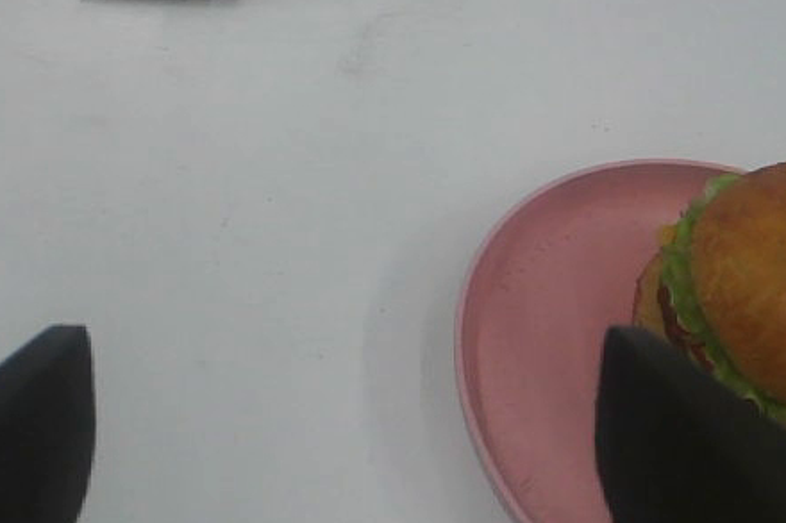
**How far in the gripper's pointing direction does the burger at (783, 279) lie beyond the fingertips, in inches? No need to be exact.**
8

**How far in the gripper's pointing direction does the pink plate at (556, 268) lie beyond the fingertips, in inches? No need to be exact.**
10

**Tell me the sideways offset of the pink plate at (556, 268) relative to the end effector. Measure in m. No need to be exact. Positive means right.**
+0.10

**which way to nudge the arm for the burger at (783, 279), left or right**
right

